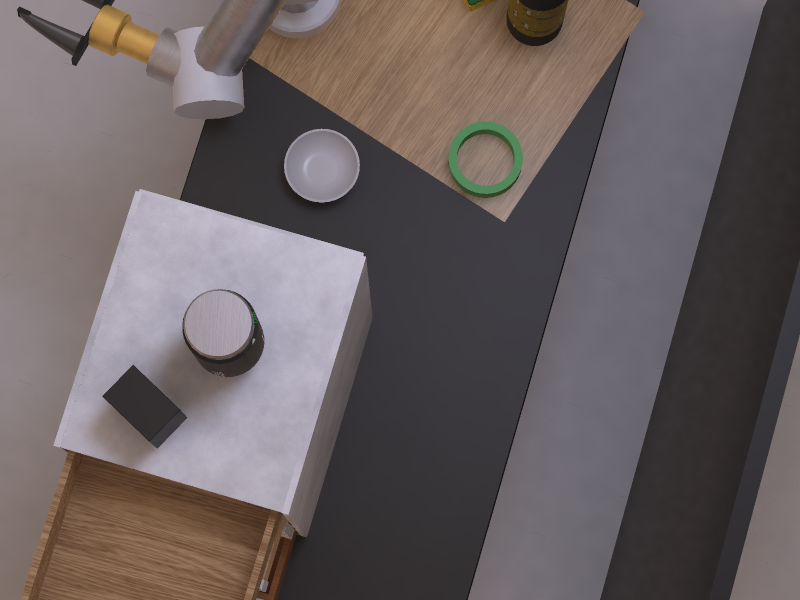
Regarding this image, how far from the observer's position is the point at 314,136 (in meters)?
2.706

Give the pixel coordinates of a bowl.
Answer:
[321,165]

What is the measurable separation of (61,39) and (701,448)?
964 millimetres

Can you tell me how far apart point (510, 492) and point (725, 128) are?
0.727 m

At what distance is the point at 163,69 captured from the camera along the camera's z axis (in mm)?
2626

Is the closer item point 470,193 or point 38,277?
point 470,193

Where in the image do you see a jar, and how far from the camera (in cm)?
(223, 332), 213.9 cm

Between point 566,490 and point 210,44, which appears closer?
point 210,44

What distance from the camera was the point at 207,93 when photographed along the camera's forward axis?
8.529 feet

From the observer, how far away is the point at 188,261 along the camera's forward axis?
89.84 inches

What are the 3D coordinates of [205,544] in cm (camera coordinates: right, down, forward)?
(-21.8, 27.4, 230.4)

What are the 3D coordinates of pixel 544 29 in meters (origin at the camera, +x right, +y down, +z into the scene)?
(0.188, -0.352, 2.677)

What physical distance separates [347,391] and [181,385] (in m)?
0.392

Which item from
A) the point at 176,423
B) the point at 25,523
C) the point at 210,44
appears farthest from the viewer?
the point at 25,523

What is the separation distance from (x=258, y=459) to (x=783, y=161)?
78.2cm

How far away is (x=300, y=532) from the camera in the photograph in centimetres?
255.2

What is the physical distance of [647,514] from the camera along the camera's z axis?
2991 mm

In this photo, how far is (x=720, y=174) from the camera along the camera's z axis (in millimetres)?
3446

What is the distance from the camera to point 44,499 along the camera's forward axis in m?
3.421
